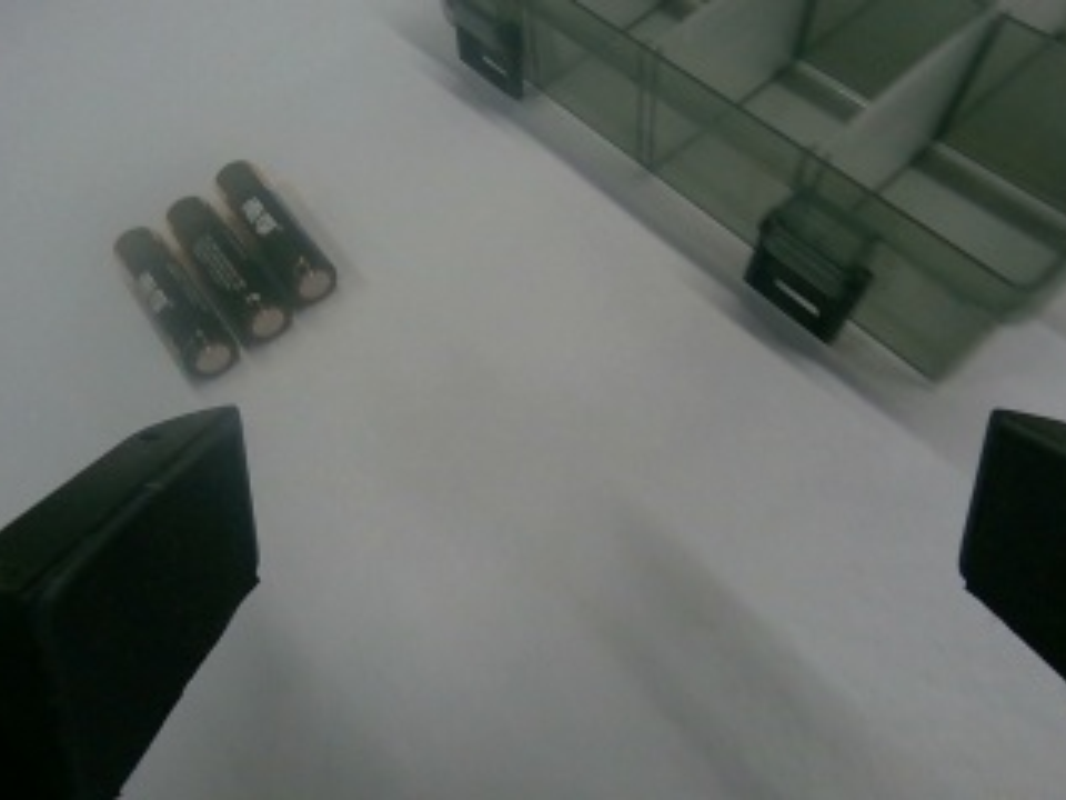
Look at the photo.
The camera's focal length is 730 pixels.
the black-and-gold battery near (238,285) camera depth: 7.4 inches
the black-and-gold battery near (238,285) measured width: 0.6 inches
